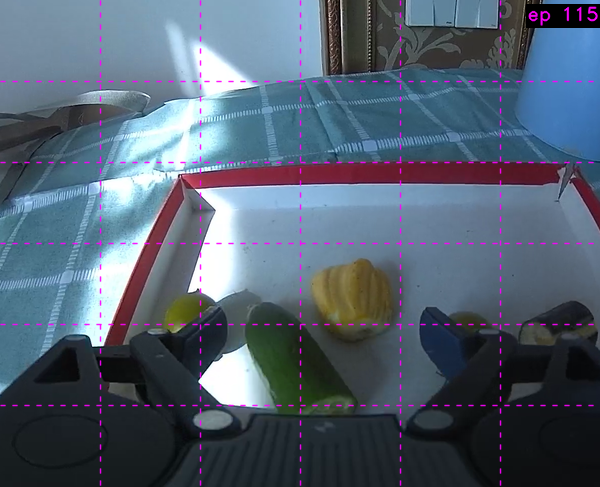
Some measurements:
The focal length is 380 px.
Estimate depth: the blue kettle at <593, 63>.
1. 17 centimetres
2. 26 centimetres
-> 2. 26 centimetres
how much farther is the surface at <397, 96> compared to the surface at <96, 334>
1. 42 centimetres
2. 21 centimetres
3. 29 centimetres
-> 2. 21 centimetres
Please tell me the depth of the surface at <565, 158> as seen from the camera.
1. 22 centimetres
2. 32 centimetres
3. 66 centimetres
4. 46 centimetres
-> 2. 32 centimetres
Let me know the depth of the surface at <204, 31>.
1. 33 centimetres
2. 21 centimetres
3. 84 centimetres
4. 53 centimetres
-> 4. 53 centimetres
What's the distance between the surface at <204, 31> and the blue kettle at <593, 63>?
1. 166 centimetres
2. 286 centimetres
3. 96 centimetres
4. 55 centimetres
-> 4. 55 centimetres
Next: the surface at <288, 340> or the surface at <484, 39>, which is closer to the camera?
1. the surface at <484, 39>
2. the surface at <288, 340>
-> 2. the surface at <288, 340>
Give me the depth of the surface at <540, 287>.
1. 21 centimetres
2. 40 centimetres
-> 1. 21 centimetres
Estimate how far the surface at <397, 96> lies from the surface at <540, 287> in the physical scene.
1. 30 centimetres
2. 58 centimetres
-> 1. 30 centimetres
